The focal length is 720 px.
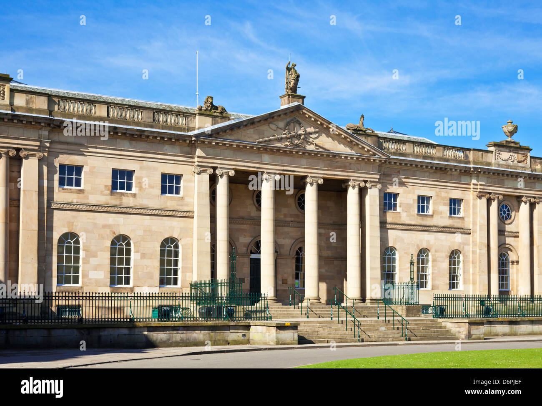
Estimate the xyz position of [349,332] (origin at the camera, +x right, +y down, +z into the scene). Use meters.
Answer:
(3.66, 6.02, 33.34)

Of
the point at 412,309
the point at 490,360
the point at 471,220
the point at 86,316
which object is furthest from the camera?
the point at 471,220

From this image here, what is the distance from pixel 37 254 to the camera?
1328 inches

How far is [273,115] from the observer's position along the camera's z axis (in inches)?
1553

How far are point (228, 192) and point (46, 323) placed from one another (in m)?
15.0

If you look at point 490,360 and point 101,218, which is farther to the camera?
point 101,218

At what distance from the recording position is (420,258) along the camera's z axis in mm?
45719

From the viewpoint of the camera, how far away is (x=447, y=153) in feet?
154

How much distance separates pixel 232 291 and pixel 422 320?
10298 mm

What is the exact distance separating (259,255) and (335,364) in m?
22.1

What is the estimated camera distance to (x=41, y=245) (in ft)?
112

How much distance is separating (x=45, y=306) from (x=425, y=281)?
85.1 ft

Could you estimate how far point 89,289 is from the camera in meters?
35.1

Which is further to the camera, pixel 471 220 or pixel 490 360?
pixel 471 220

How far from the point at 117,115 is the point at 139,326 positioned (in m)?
13.3

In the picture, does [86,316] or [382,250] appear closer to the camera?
[86,316]

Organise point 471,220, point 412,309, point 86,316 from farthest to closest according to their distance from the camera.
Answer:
point 471,220
point 412,309
point 86,316

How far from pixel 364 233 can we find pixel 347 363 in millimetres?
23032

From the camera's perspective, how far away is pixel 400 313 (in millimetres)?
38219

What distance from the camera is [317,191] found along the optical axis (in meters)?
42.2

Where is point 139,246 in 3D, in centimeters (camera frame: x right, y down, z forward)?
(-678, 223, 3675)

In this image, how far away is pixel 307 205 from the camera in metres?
40.7

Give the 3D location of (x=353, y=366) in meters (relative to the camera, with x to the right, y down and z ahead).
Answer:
(2.22, 4.40, 19.28)
